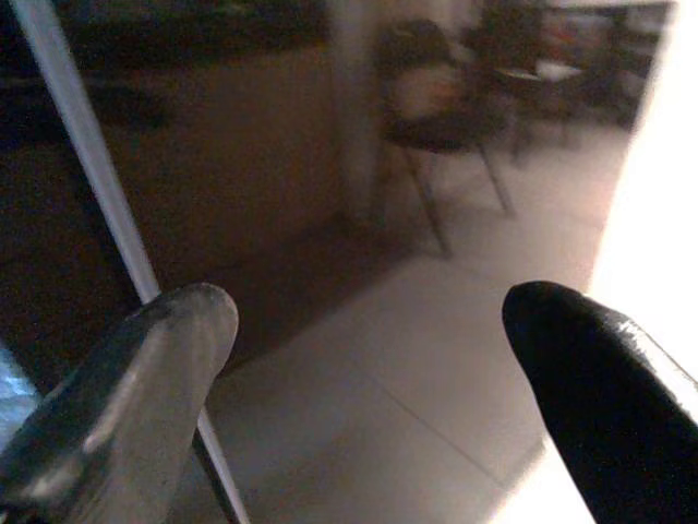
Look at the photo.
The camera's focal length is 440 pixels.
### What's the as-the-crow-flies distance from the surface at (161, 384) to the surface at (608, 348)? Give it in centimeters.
7.0 cm

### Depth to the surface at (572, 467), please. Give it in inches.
3.1 in

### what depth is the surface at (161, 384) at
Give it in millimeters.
69 mm

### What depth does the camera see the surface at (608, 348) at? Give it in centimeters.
6.9 cm

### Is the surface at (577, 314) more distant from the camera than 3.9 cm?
Yes

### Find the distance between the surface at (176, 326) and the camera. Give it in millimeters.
77 mm

